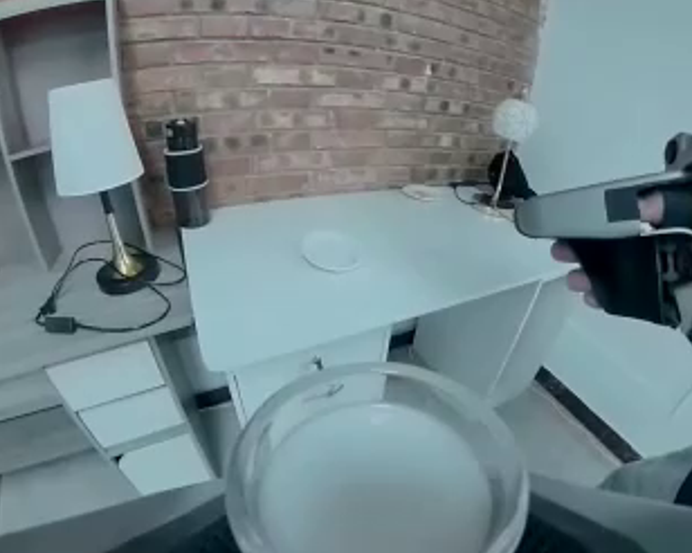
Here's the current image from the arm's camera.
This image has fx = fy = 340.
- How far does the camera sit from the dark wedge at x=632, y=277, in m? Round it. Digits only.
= 0.18
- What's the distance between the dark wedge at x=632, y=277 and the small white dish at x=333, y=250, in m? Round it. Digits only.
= 0.60
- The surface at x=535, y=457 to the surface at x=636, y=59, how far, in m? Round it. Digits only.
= 1.46
